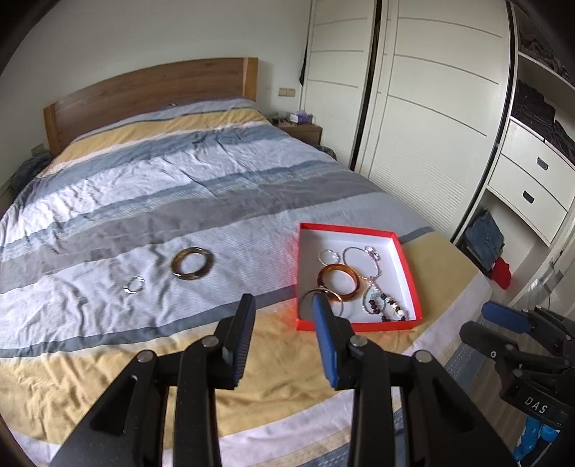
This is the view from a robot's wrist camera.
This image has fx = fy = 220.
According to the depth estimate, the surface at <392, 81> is 96.9 cm from the camera.
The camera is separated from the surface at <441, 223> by 101.5 cm.
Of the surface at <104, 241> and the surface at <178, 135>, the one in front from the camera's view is the surface at <104, 241>.
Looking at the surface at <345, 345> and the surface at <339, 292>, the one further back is the surface at <339, 292>.
